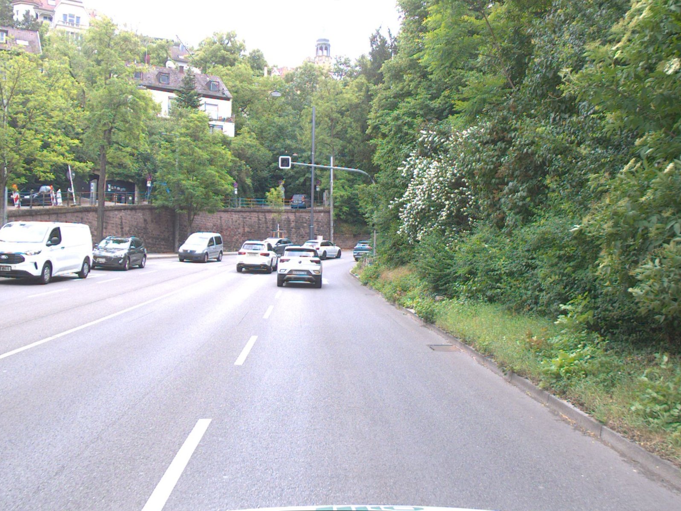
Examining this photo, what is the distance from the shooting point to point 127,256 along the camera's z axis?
31.9 meters

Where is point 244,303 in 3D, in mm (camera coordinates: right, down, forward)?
(-2637, 1253, 18872)

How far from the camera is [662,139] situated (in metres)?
5.72

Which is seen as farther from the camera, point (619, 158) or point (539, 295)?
point (539, 295)

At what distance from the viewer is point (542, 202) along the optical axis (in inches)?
532

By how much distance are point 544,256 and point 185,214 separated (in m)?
49.2

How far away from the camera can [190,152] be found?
182ft

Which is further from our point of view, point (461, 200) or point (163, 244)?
point (163, 244)

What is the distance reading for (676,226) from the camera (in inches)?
219

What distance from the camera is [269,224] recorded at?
219 ft

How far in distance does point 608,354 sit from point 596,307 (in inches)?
74.5

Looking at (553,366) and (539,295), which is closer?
(553,366)

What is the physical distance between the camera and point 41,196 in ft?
160

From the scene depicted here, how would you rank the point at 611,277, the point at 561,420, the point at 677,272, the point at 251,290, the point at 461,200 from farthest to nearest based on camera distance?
the point at 251,290 → the point at 461,200 → the point at 611,277 → the point at 561,420 → the point at 677,272

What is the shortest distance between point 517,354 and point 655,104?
12.8 feet

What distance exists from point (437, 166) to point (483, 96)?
14.1 ft

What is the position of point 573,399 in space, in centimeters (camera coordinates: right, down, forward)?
(234, 138, 693)

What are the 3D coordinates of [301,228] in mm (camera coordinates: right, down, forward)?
(-4000, -2622, 69838)

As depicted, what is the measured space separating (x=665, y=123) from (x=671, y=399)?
2.65 meters

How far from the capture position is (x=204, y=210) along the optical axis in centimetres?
5949

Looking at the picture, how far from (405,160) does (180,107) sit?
5984cm

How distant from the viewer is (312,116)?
74908 mm

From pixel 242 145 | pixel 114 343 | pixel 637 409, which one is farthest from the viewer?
pixel 242 145
